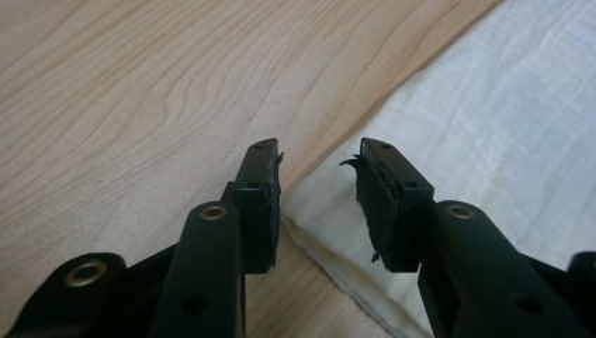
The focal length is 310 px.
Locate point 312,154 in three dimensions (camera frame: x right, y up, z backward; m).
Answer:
(0.006, 0.006, -0.132)

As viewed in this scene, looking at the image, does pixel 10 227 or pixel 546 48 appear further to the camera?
pixel 546 48

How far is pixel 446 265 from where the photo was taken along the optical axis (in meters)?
0.063

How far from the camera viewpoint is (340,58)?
149 mm

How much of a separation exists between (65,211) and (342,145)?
0.113 m

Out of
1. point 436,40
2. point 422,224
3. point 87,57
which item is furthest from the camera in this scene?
point 436,40

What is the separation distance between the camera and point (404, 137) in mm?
138

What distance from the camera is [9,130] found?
0.124 metres

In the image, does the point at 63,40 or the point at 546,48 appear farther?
the point at 546,48

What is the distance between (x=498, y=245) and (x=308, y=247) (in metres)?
0.070

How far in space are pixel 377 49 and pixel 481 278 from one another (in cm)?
12.6

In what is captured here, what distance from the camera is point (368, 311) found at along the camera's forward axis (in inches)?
4.50

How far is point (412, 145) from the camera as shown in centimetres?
13.7

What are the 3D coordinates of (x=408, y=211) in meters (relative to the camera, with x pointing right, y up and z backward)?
(0.027, -0.011, -0.075)

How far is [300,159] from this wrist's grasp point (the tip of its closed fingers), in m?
0.022

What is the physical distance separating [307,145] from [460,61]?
0.093 metres

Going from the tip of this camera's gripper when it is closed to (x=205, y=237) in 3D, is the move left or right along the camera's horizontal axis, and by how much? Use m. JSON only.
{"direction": "left", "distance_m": 0.030}

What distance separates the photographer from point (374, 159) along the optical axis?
9.3cm

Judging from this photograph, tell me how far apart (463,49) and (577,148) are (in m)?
0.071

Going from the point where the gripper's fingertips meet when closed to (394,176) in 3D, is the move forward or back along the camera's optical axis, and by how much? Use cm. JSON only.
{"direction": "back", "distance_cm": 3.2}

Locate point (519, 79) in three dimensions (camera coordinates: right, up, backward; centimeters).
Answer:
(11.2, 4.5, -15.4)

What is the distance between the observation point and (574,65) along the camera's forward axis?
0.522 feet

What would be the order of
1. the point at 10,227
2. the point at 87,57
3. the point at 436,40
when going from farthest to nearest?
the point at 436,40, the point at 87,57, the point at 10,227

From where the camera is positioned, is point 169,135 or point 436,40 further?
point 436,40

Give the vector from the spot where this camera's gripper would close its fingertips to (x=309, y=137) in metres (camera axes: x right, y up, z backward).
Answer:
(-0.005, 0.016, -0.023)

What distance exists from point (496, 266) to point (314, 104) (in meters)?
0.100

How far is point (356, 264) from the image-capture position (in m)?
0.119
